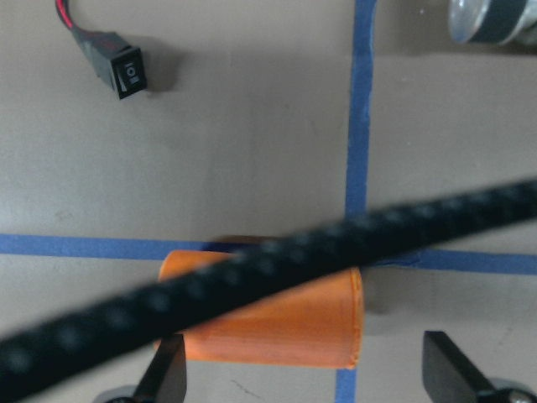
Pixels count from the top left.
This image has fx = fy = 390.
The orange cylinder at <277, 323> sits 14 millimetres from the gripper's fingertips.
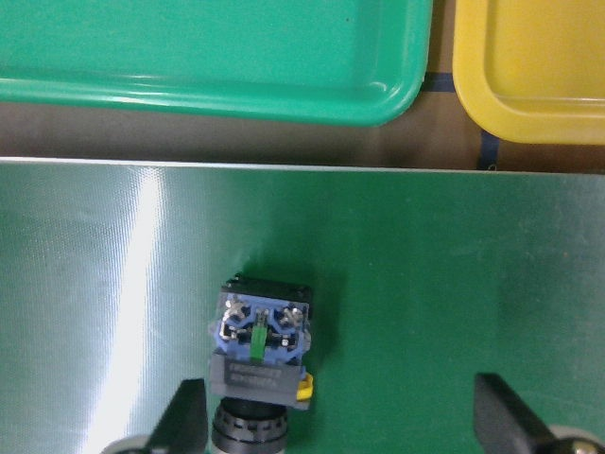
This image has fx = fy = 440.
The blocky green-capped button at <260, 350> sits 32 millimetres from the gripper's fingertips.
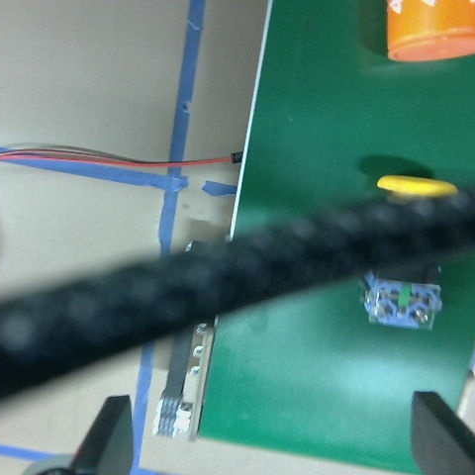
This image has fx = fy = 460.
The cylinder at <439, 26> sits 178 millimetres from the gripper's fingertips.
